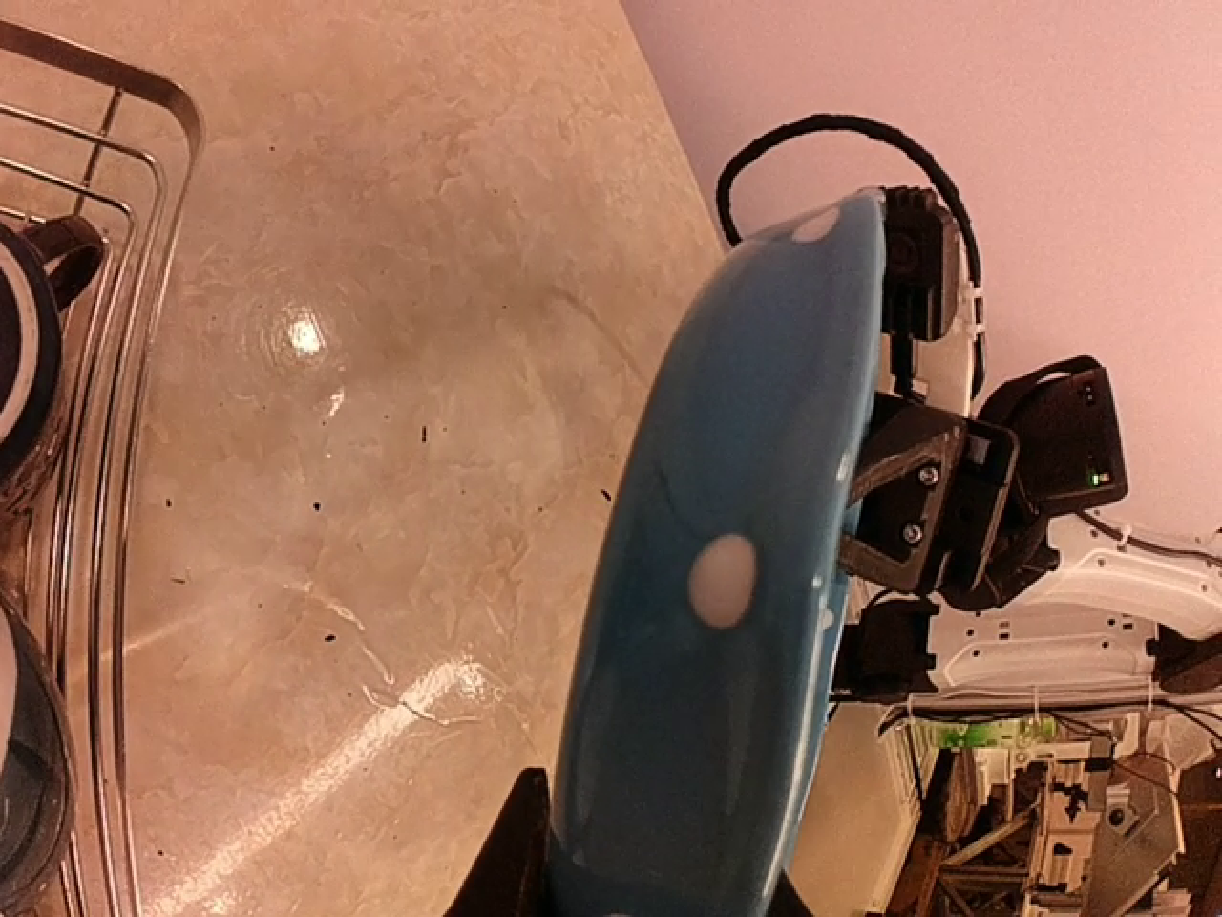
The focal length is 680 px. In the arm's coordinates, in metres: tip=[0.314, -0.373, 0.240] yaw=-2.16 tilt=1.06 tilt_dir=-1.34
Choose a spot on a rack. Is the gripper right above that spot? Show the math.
Rack: at (100, 134)
Spot straight below the gripper: (198, 670)
Offset right in the image: about -0.092 m
Offset up in the image: about 0.225 m
Image right, in the arm's axes = (cos(yaw), sin(yaw)) = (cos(-2.16), sin(-2.16)) = (-0.556, -0.831)
Image up, in the arm's axes = (-sin(yaw), cos(yaw)) = (0.831, -0.556)
Move = offset right * image right + offset up * image up = -0.092 * (-0.556, -0.831) + 0.225 * (0.831, -0.556) = (0.238, -0.049) m
Goal = tip + move = (0.314, -0.373) + (0.238, -0.049) = (0.552, -0.422) m
Length of the move = sqrt(0.238^2 + (-0.049)^2) = 0.243 m
Lined up (within 0.02 m)? 0.243 >= 0.02, so no
